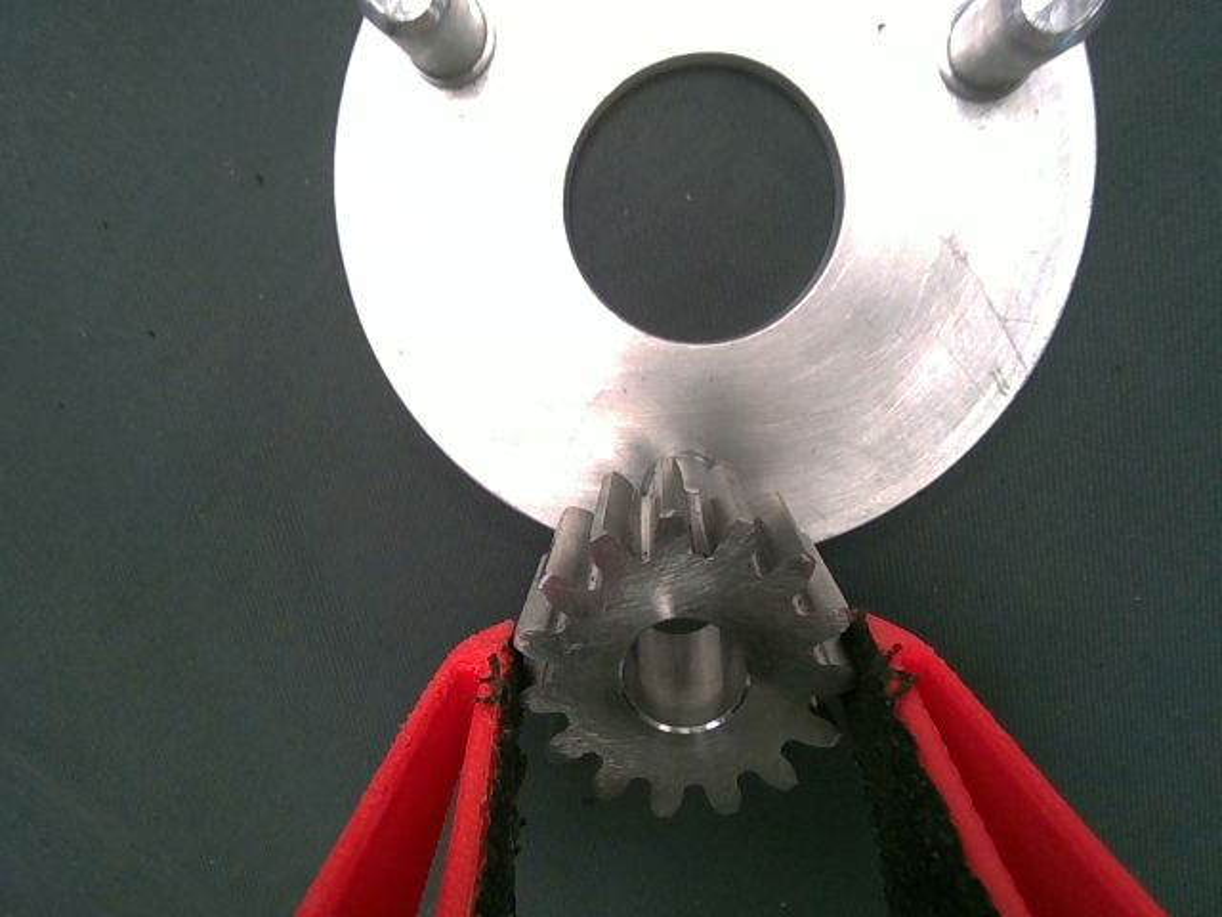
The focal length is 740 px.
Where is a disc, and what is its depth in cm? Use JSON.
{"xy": [842, 405], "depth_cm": 13.8}
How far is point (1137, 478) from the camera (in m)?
0.144
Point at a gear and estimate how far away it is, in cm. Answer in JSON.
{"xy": [684, 583], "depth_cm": 8.3}
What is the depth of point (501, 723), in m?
0.079
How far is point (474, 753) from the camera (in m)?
0.074
